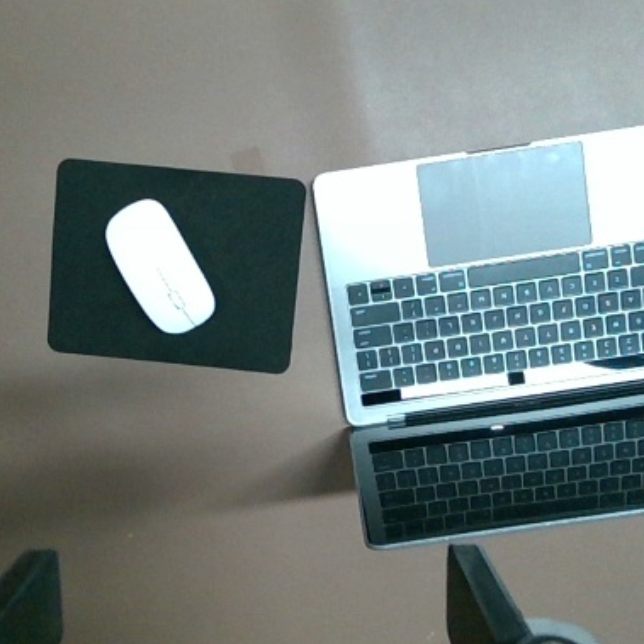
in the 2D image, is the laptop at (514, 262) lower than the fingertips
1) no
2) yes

1

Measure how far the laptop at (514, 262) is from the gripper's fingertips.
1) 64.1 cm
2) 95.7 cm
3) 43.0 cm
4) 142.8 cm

3

